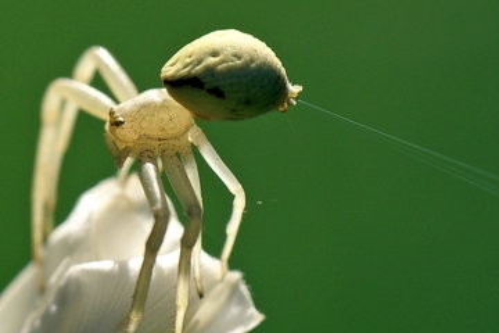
For a two-finger grasp, how wide is the spider located at (x=162, y=138) in cm? Roughly is fine.
1

For this image, determine the depth of the spider located at (x=162, y=138). Measure in cm. Roughly is fine.
6

